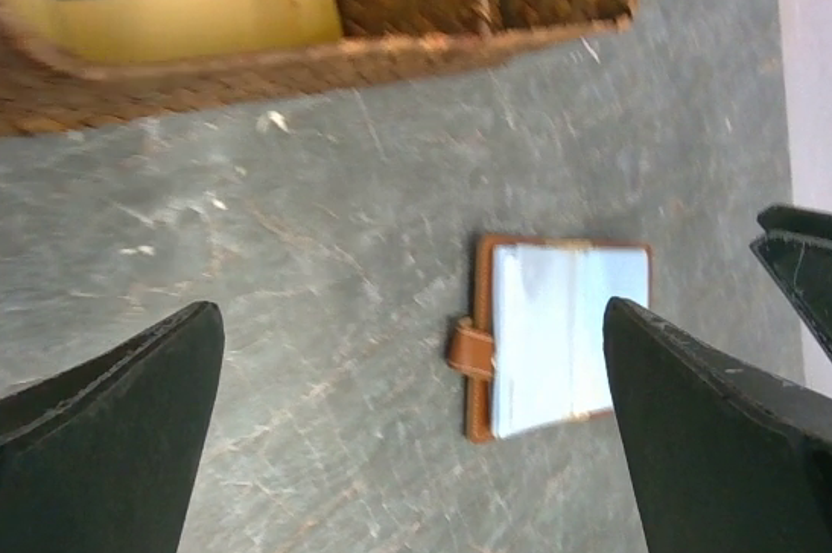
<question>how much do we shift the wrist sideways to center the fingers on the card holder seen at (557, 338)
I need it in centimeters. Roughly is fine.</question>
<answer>right 8</answer>
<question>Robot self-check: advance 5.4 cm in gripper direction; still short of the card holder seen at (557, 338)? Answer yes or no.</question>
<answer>Yes</answer>
